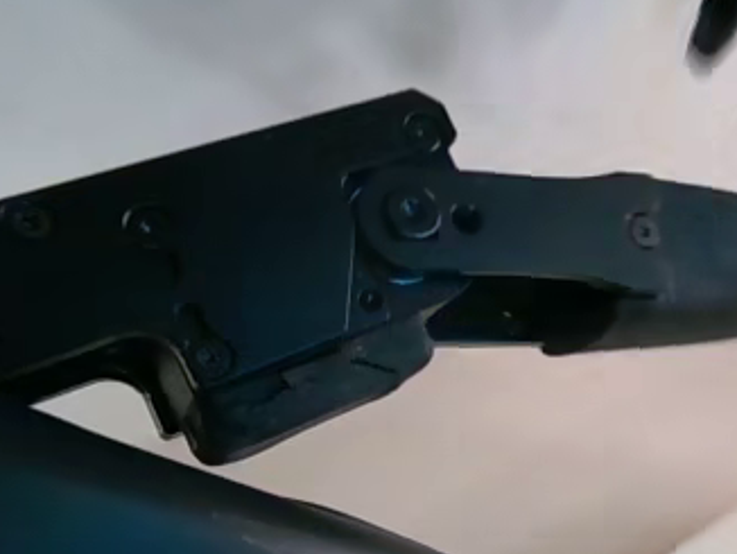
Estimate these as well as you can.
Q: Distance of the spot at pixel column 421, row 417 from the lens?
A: Estimated at 825 millimeters.
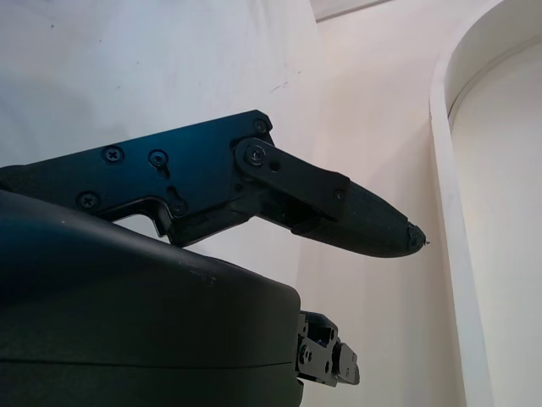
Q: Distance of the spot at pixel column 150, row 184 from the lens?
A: Estimated at 78 millimeters.
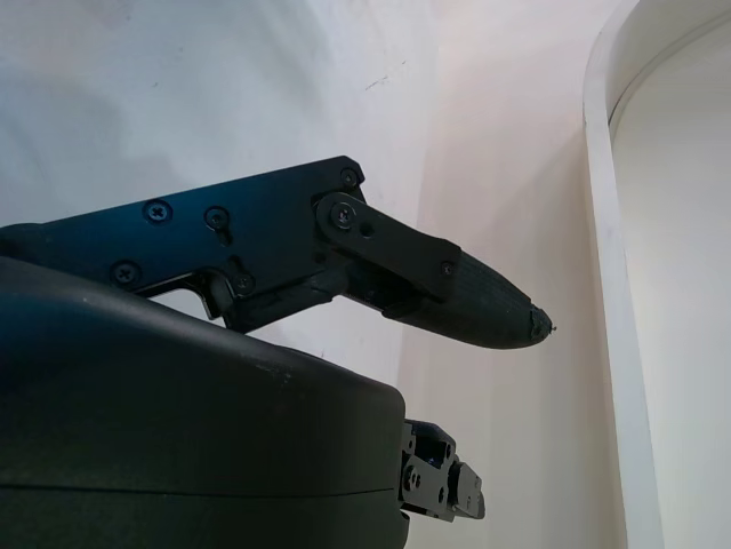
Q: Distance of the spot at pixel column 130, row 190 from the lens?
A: Estimated at 217 millimeters.
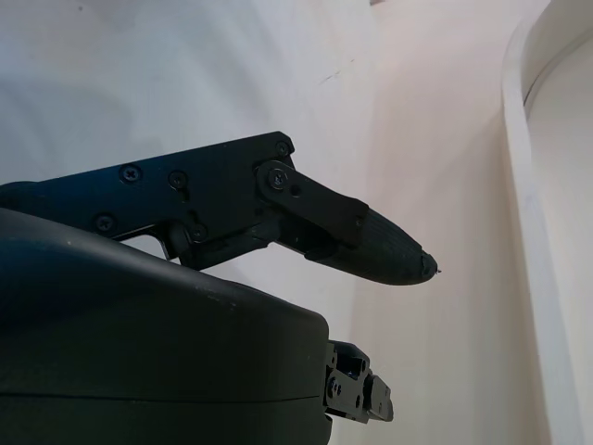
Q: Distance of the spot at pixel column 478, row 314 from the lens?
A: Estimated at 630 millimeters.
